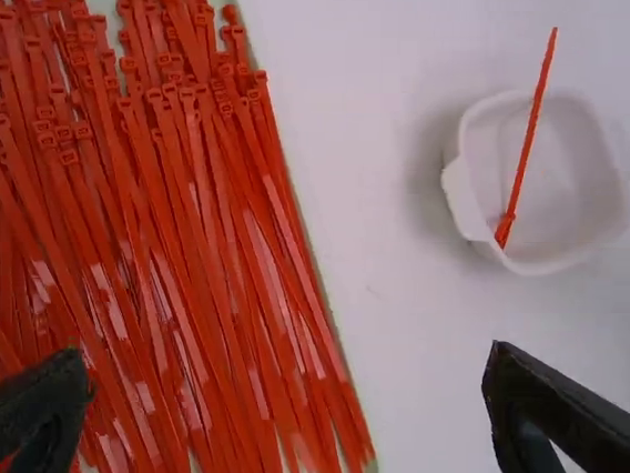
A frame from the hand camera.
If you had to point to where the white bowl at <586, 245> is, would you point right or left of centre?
Right
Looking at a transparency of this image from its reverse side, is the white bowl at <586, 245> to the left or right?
Left
